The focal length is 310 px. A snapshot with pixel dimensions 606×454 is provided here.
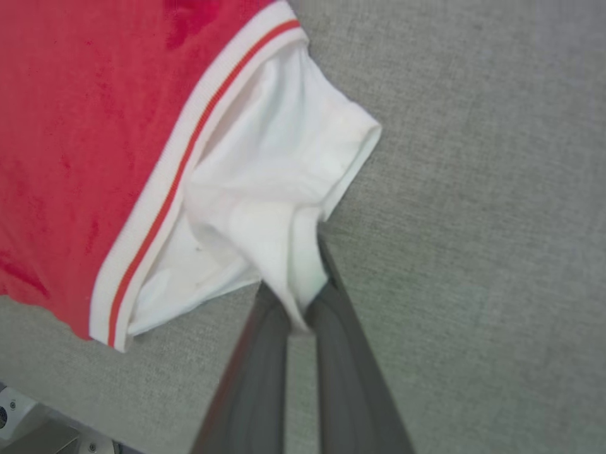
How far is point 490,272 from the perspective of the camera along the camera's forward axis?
0.12 m

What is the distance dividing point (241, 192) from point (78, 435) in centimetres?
41.5

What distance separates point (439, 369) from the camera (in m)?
0.12

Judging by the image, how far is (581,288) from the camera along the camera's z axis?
11.8 cm

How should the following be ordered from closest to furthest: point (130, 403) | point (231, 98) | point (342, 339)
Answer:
1. point (342, 339)
2. point (231, 98)
3. point (130, 403)

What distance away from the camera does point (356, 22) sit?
0.12 metres

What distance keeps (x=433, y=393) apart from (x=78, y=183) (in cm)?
17.3

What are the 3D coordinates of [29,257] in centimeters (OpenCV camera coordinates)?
(-12.3, 1.4, 13.3)

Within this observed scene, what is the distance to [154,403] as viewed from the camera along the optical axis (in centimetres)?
14.3

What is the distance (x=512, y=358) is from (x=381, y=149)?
98 mm

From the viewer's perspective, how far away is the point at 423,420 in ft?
0.41

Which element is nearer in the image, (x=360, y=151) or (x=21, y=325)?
(x=360, y=151)

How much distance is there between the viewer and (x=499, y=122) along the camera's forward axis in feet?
0.40

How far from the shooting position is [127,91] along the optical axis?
0.12 meters

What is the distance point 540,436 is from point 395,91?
151 mm

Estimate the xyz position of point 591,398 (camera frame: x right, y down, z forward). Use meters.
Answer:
(0.115, 0.069, 0.118)

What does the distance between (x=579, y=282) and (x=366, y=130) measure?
0.338 ft

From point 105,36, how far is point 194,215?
8.9cm

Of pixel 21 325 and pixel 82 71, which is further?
pixel 21 325

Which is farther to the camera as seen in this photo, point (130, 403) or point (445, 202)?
point (130, 403)

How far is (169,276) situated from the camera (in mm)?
127

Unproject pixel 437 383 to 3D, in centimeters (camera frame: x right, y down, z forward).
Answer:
(5.4, 6.3, 12.4)

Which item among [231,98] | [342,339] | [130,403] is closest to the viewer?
[342,339]
